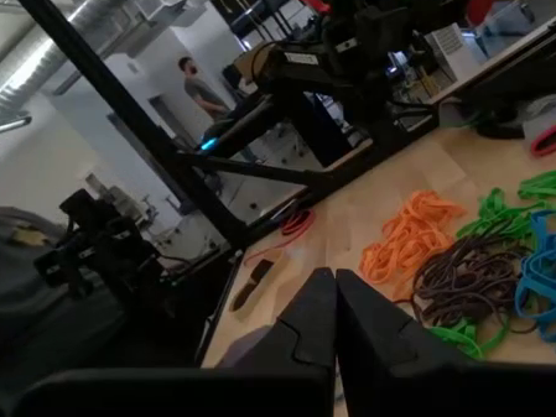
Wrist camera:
More than 100 inches between the camera and pixel (248,25)? True or false?
true
Give an estimate of the distance between pixel (385,137) and pixel (248,25).
135.2 inches
Say the depth of pixel (254,217).
36.8 inches
How far is pixel (311,312) from me, looking through this camera?
2.9 inches
Pixel (192,55) is further than pixel (17,67) by how much?
24.1 inches
